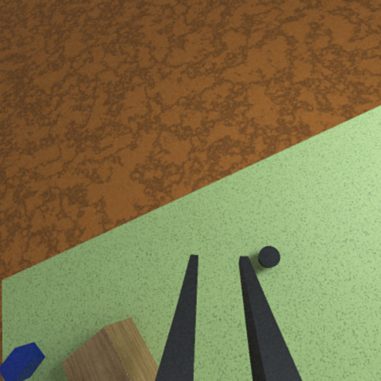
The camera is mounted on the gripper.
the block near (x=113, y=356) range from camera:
21 cm.
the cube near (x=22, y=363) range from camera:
26 cm.
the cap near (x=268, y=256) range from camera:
24 cm.
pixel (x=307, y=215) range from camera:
27 cm.
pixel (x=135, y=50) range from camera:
171 cm.
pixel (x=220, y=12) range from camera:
166 cm.
